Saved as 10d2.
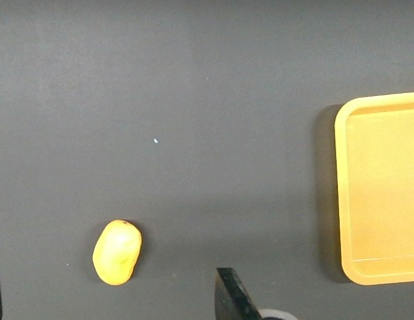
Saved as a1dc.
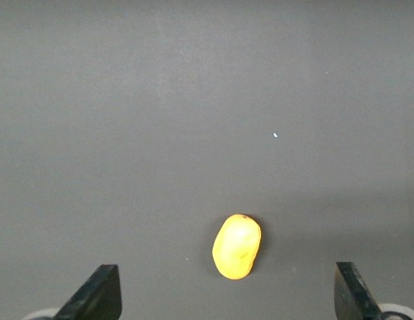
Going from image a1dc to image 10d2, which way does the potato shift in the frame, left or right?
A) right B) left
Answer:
B)
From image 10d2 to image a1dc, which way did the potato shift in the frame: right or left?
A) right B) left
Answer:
A)
